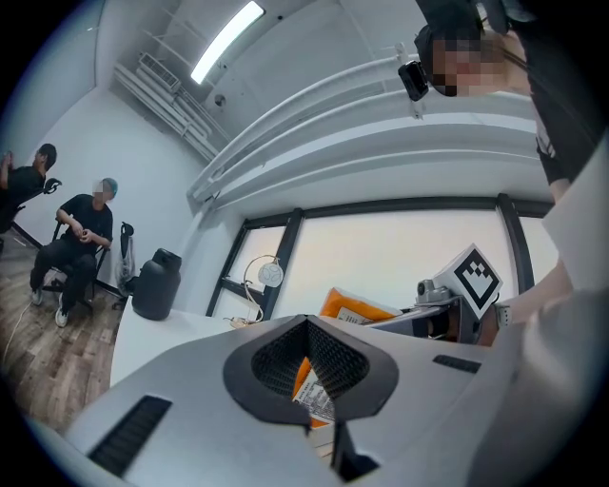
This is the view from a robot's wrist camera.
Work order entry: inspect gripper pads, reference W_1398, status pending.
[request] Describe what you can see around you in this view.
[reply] A grey gripper with black textured jaws fills the foreground, in a white-walled room with pipes along the ceiling and a wide window. An orange package and a panel with a black-and-white square marker are beyond the gripper, with a person wearing a black cap leaning in at the right. Two more people in dark clothes are sitting on the left, near a black container on a white surface.
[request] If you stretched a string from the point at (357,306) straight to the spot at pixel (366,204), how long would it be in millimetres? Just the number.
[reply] 1066
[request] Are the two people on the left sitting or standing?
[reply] Sitting
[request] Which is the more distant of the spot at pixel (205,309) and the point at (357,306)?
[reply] spot at pixel (205,309)
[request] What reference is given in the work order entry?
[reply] W_1398
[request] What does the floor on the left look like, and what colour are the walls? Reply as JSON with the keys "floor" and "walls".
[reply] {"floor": "brown wood-look planks", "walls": "white"}
